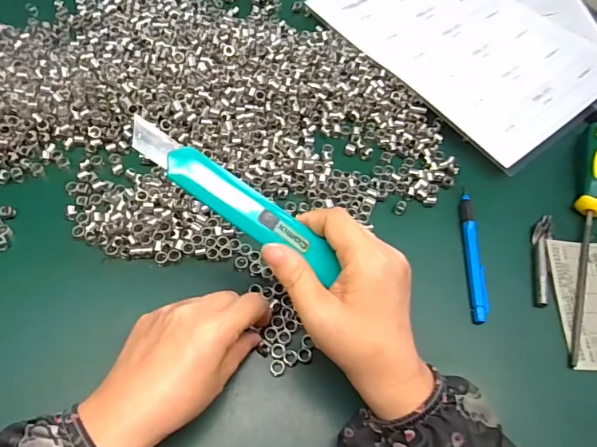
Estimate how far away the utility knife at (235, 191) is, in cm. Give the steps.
Opposite edges: (133, 129), (339, 274)
Physical span parallel to the image plane: about 14.9 cm
Apparent span = sqrt((339 - 133)^2 + (274 - 129)^2) = 252 px
Focal length: about 460 px
Depth = focal length * physical span / apparent span = 460 * 14.9 / 252 = 27.2 cm
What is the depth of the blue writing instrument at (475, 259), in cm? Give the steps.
Opposite edges: (464, 193), (482, 323)
Physical span parallel to the image plane: about 11.1 cm
Apparent span = sqrt((482 - 464)^2 + (323 - 193)^2) = 131 px
Depth = focal length * physical span / apparent span = 460 * 11.1 / 131 = 39.0 cm
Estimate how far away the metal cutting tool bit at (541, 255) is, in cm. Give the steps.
Opposite edges: (543, 215), (538, 307)
Physical span parallel to the image plane: about 7.8 cm
Apparent span = sqrt((543 - 538)^2 + (307 - 215)^2) = 92 px
Depth = focal length * physical span / apparent span = 460 * 7.8 / 92 = 39.0 cm
